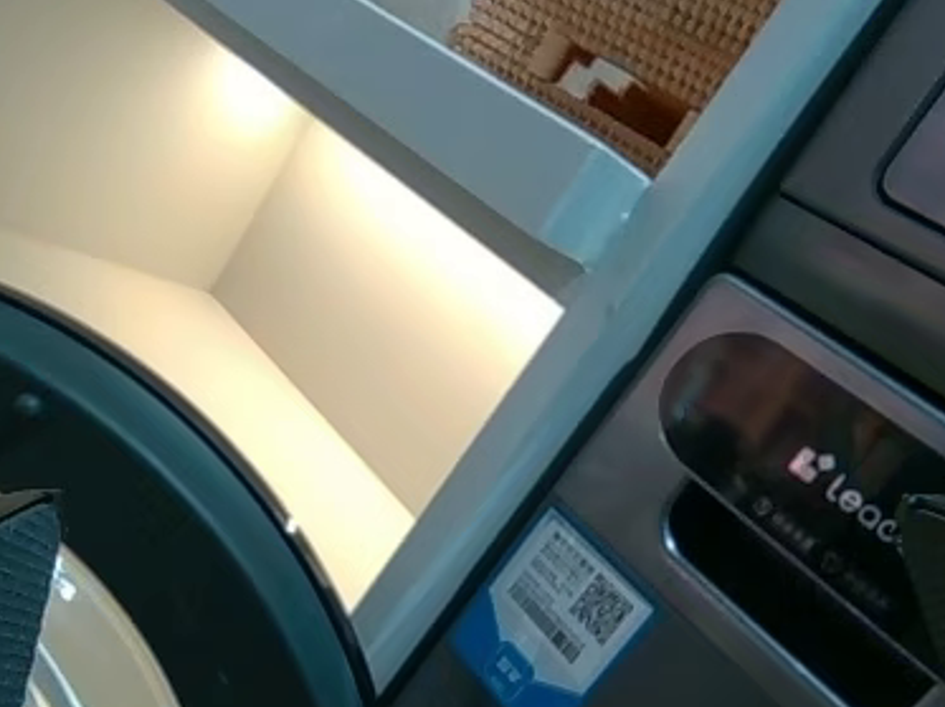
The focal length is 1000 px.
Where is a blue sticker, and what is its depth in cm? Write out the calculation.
Pixel: (558, 611)
Edge pixels: (494, 692), (605, 557)
Size in pixels = sqrt((605 - 494)^2 + (692 - 557)^2) = 175 px
Physical size ≈ 7.1 cm
Depth = focal length * physical size / size in pixels = 1000 * 7.1 / 175 = 40.6 cm
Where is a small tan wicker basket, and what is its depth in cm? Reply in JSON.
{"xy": [614, 8], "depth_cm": 57.5}
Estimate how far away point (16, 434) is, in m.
0.328
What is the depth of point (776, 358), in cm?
34.3
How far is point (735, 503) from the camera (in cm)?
34.3
